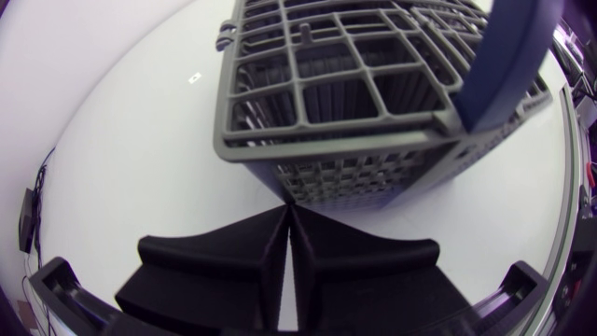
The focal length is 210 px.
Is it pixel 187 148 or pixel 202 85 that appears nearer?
pixel 187 148

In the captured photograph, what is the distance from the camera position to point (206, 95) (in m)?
0.234

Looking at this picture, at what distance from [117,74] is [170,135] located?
34.8cm

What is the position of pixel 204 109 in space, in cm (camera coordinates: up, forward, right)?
(4.8, 22.3, -9.6)

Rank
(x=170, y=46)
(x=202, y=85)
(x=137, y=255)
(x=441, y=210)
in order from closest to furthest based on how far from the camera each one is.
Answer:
(x=441, y=210) < (x=137, y=255) < (x=202, y=85) < (x=170, y=46)

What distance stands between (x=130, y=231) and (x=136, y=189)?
4.9cm

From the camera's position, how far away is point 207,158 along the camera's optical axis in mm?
193

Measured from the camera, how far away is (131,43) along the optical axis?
39.7 cm

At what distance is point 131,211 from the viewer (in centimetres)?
18.3

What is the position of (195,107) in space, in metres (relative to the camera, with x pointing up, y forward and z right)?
(0.052, 0.228, -0.111)

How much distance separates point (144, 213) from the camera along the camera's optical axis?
179 mm

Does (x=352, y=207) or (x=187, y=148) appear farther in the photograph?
(x=187, y=148)

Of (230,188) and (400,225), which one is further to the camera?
(230,188)

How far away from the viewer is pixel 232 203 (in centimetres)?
16.9

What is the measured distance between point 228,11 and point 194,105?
253mm

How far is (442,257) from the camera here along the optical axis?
11.7 centimetres

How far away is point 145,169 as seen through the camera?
0.204 meters

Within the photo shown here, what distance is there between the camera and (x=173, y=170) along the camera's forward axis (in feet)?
0.641

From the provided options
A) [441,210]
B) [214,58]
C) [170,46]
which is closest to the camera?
[441,210]

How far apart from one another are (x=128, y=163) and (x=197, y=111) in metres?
0.119

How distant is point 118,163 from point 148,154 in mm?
69

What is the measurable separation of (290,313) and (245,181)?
0.114 meters

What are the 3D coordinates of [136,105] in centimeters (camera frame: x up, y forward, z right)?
(7.5, 26.6, -24.3)
